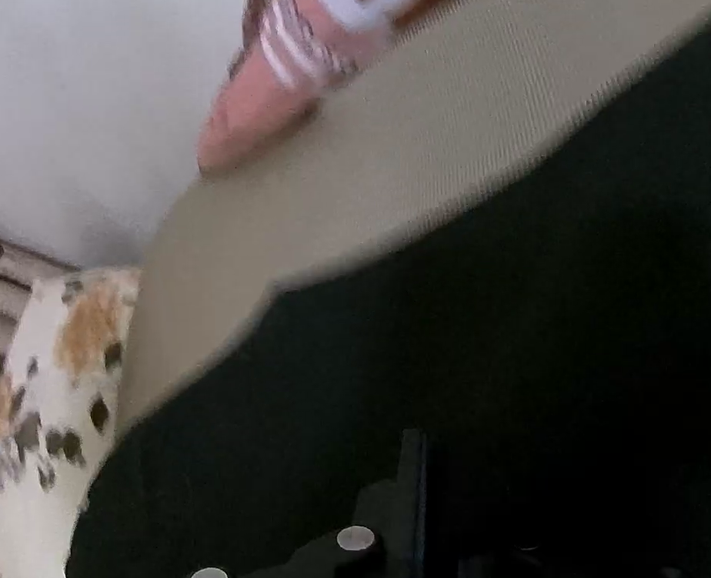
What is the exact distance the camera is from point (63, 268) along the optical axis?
1093 mm

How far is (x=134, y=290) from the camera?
0.741 metres

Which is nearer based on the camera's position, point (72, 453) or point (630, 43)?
point (630, 43)

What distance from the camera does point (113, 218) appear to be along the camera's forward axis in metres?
0.934

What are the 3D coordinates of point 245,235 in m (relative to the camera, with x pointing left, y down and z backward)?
(0.107, -0.051, -0.446)

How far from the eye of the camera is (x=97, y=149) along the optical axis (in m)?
0.747

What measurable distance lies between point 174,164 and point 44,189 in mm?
346

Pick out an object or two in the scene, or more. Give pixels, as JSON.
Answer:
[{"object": "pants", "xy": [669, 263]}]

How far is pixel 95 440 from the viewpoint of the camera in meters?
0.626

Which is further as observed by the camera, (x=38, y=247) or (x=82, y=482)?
(x=38, y=247)

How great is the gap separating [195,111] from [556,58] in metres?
0.609

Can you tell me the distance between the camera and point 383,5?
29.7 cm

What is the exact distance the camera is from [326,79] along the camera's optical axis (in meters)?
0.358

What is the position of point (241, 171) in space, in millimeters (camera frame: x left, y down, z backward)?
(135, -136, -527)

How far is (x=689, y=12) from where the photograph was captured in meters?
0.157

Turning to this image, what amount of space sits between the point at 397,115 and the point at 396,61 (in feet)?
0.184

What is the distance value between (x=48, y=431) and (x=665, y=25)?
89.6cm

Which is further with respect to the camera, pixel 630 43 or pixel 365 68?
pixel 365 68
